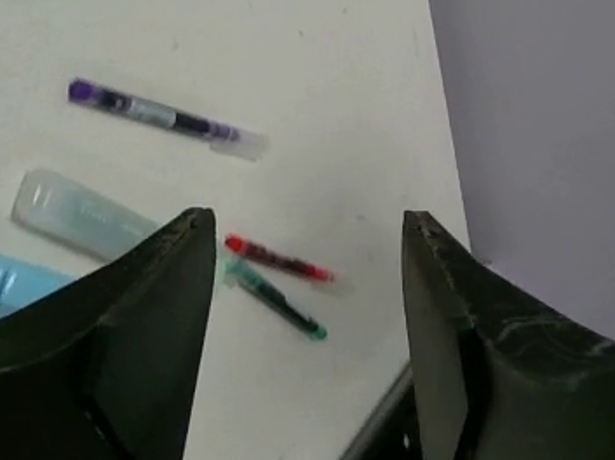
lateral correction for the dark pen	left
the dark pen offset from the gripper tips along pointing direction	0.110 metres
